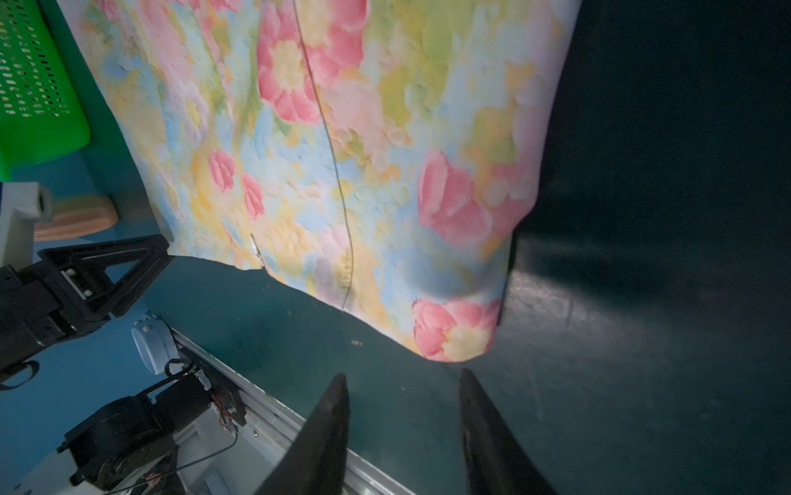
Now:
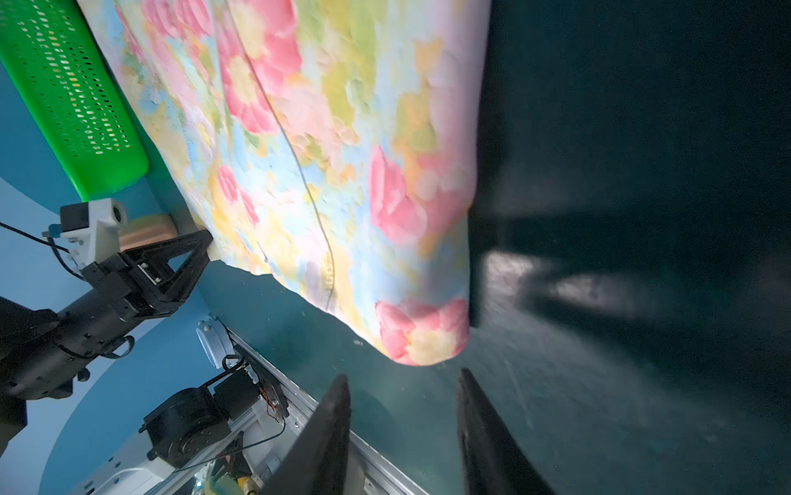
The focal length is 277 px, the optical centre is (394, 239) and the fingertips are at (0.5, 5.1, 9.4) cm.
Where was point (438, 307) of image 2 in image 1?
[482, 306]
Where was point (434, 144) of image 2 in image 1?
[512, 156]
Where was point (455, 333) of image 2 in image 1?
[489, 331]
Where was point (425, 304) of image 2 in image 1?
[472, 303]
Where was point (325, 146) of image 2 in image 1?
[369, 143]
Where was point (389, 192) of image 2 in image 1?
[452, 195]
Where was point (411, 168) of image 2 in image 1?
[483, 175]
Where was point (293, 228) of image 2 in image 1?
[308, 222]
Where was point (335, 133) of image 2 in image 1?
[383, 132]
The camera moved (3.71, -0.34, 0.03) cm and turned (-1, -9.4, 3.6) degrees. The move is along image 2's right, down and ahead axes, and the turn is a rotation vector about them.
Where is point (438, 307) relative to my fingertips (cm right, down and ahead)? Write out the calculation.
Match in image 1: (482, 306)
Lens distortion: small
Corrected for the turn = (482, 306) rotated by (1, 9.4, -3.6) degrees = (539, 298)
Parallax in x = 539 - 438 = 101 px
Pixels from centre = 539 - 394 = 145 px
Depth = (focal length · move right - pixels from centre · move ahead) / parallax = (277 · 3.71 - 145 · 0.03) / 101 = (1027.67 - 4.35) / 101 = 1023.32 / 101 = 10.1 cm
Right of the camera ≈ 1.6 cm
Down from the camera ≈ 2.3 cm
Offset = (right, down, depth) - fingertips = (1.6, 2.3, 10.1) - (0.5, 5.1, 9.4) = (1.1, -2.8, 0.7) cm
Between the fingers? no
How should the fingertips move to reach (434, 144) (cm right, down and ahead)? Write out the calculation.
Match in image 1: (512, 156)
Lens distortion: small
Corrected for the turn = (512, 156) rotated by (1, 9.4, -3.6) degrees = (565, 134)
Parallax in x = 565 - 434 = 131 px
Pixels from centre = 565 - 394 = 171 px
Depth = (focal length · move right - pixels from centre · move ahead) / parallax = (277 · 3.71 - 171 · 0.03) / 131 = (1027.67 - 5.13) / 131 = 1022.54 / 131 = 7.8 cm
Right of the camera ≈ 1.1 cm
Down from the camera ≈ -2.5 cm
Offset = (right, down, depth) - fingertips = (1.1, -2.5, 7.8) - (0.5, 5.1, 9.4) = (0.6, -7.6, -1.6) cm
Between the fingers? no
